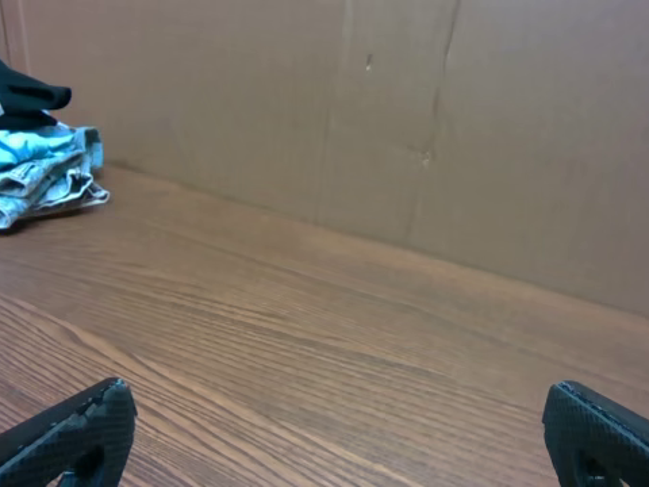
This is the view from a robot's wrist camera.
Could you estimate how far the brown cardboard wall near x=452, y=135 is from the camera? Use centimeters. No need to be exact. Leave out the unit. 58
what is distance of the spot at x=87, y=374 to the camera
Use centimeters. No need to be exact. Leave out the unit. 35
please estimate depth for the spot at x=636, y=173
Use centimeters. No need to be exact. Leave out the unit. 50
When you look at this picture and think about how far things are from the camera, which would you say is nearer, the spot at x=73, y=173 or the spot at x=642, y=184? spot at x=642, y=184
